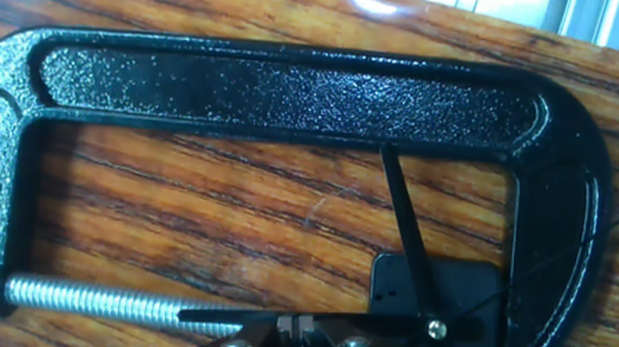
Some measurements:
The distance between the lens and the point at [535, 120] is 0.265 meters.
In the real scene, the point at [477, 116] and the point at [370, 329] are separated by 0.101 meters, point to point.
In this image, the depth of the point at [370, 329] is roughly 0.262 meters.
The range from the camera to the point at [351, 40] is 0.283 meters.
